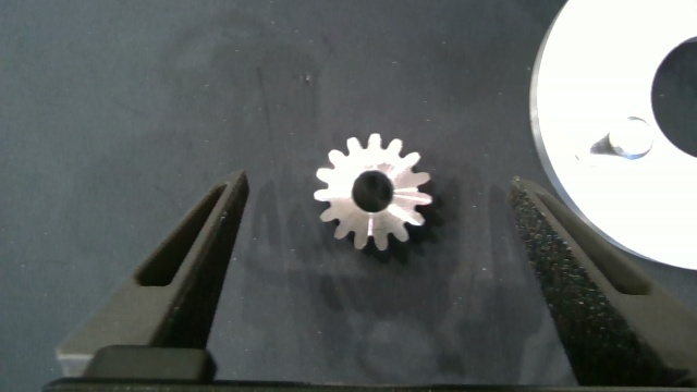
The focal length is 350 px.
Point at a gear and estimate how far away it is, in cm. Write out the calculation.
Pixel: (374, 167)
Endpoints: (368, 142), (378, 248)
Span in the image = √((378 - 368)² + (248 - 142)²) = 106 px
Actual span ≈ 3.9 cm
Depth = focal length × actual span / span in the image = 350 × 3.9 / 106 = 12.9 cm
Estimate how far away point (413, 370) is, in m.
0.153
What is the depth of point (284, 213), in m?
0.155
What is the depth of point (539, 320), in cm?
15.0
